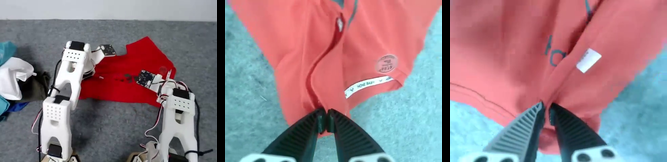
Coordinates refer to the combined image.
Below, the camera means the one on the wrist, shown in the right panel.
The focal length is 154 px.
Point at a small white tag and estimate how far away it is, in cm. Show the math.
Location: (588, 60)
Edges: (580, 70), (595, 51)
Size in the image = √((595 − 580)² + (70 − 51)²) = 24 px
True size ≈ 2.3 cm
Distance from the camera = focal length × true size / size in the image = 154 × 2.3 / 24 = 14.8 cm
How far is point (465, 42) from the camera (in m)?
0.13
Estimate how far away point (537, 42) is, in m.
0.14
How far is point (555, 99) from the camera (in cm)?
14.9
